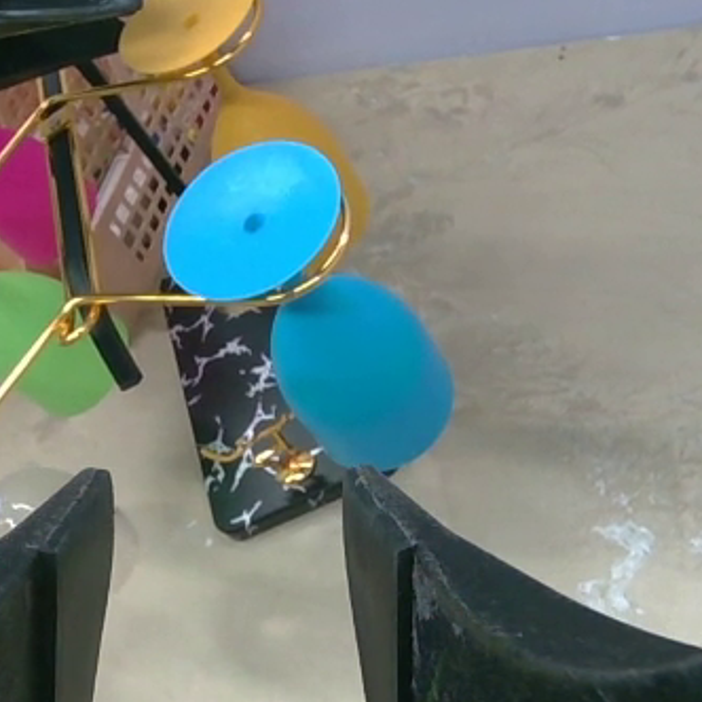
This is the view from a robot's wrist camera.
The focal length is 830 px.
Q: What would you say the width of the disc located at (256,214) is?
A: Just about 75 mm.
